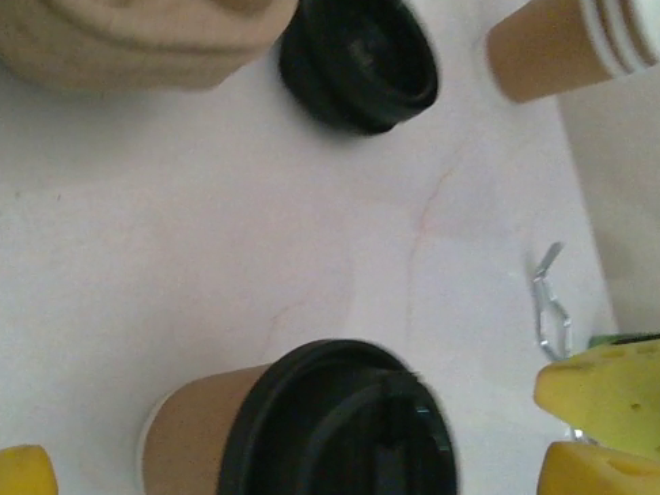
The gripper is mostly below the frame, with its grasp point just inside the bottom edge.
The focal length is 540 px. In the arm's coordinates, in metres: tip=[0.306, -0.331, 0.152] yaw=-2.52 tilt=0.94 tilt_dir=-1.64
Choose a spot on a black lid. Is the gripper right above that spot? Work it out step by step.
Black lid: pixel (336, 494)
Spot straight below the gripper: (57, 434)
Error right in the image ≈ 0.040 m
Error up in the image ≈ -0.013 m
Image right, in the arm's axes = (cos(yaw), sin(yaw)) = (cos(-2.52), sin(-2.52)) = (-0.813, -0.582)
Image up, in the arm's axes = (-sin(yaw), cos(yaw)) = (0.582, -0.813)
Move = error right * image right + error up * image up = 0.040 * (-0.813, -0.582) + (-0.013) * (0.582, -0.813) = (-0.040, -0.013) m
Goal = tip + move = (0.306, -0.331) + (-0.040, -0.013) = (0.266, -0.344) m
Length of the move = sqrt((-0.040)^2 + (-0.013)^2) = 0.042 m
Lined up (within 0.02 m)? 0.042 >= 0.02, so no
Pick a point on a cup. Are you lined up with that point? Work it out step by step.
Cup: pixel (607, 22)
Spot straight below the gripper: (57, 434)
Error right in the image ≈ 0.290 m
Error up in the image ≈ 0.245 m
Image right, in the arm's axes = (cos(yaw), sin(yaw)) = (cos(-2.52), sin(-2.52)) = (-0.813, -0.582)
Image up, in the arm's axes = (-sin(yaw), cos(yaw)) = (0.582, -0.813)
Move = error right * image right + error up * image up = 0.290 * (-0.813, -0.582) + 0.245 * (0.582, -0.813) = (-0.093, -0.368) m
Goal = tip + move = (0.306, -0.331) + (-0.093, -0.368) = (0.213, -0.699) m
Length of the move = sqrt((-0.093)^2 + (-0.368)^2) = 0.380 m
Lined up (within 0.02 m)? 0.380 >= 0.02, so no
